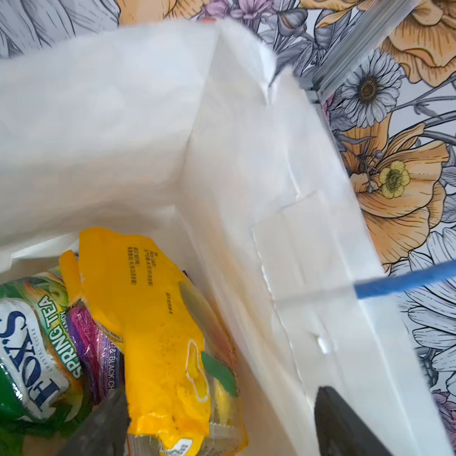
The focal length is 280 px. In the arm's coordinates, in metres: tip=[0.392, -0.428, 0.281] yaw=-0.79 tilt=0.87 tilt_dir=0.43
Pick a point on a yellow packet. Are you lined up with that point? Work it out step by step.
Yellow packet: at (162, 334)
Going straight down, the gripper lands at: (172, 387)
Gap right in the image ≈ -0.005 m
Gap up in the image ≈ 0.026 m
Image right, in the arm's axes = (cos(yaw), sin(yaw)) = (cos(-0.79), sin(-0.79)) = (0.704, -0.710)
Image up, in the arm's axes = (-sin(yaw), cos(yaw)) = (0.710, 0.704)
Move = gap right × image right + gap up × image up = -0.005 × (0.704, -0.710) + 0.026 × (0.710, 0.704) = (0.015, 0.022) m
New position = tip + move = (0.392, -0.428) + (0.015, 0.022) = (0.407, -0.406) m
Length of the move = √(0.015² + 0.022²) = 0.027 m
Lined up (within 0.02 m)? 0.027 ≥ 0.02, so no
